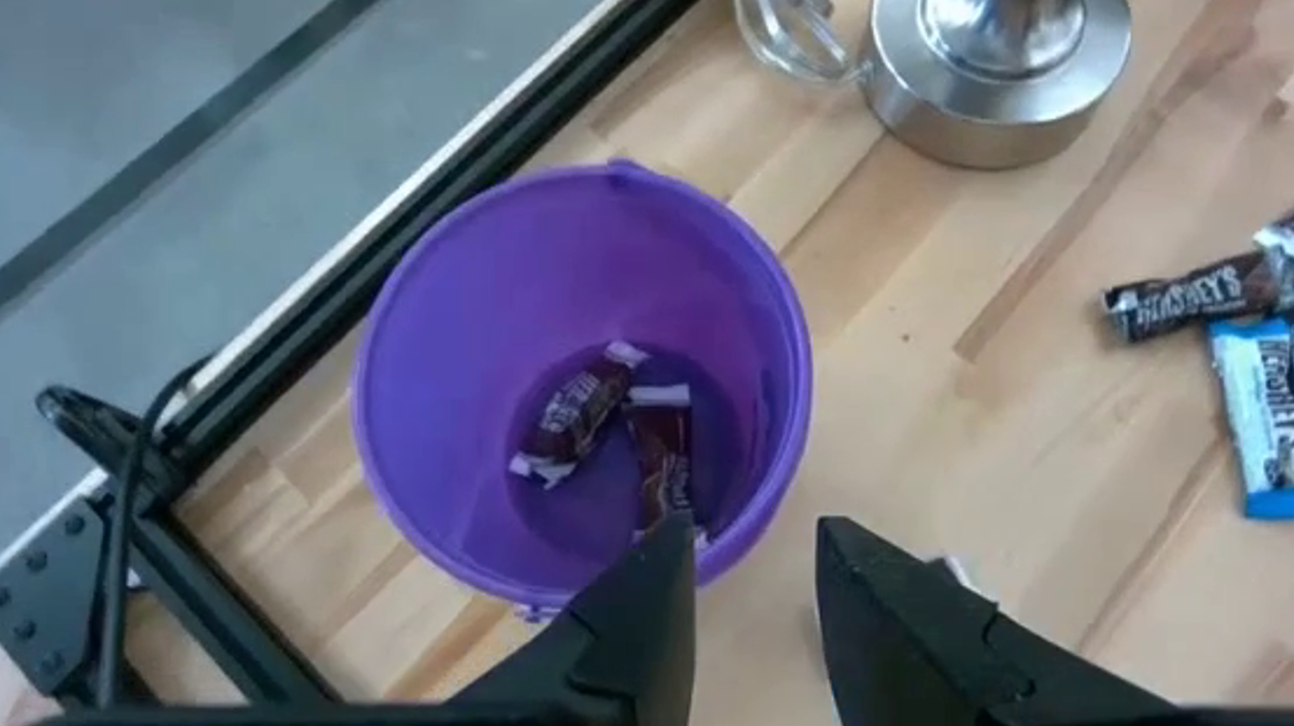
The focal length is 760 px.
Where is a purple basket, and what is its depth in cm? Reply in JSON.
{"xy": [592, 257], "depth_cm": 30.2}
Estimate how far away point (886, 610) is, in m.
0.078
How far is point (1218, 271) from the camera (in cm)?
34.5
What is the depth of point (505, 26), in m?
1.481
